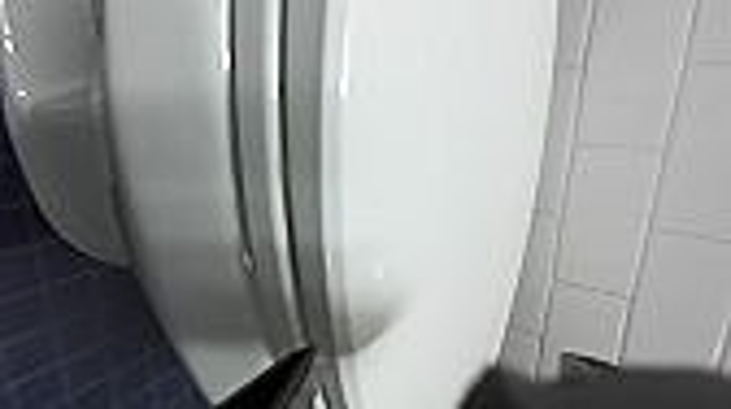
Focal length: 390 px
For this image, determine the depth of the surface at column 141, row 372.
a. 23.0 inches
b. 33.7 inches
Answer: a
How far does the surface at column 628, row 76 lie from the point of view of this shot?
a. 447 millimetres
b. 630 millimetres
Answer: a
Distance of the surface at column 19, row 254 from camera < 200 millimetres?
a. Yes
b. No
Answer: b
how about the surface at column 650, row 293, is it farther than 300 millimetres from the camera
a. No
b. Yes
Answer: b
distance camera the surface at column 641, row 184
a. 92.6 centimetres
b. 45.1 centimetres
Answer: b
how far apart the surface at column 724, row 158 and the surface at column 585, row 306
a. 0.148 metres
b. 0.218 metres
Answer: b
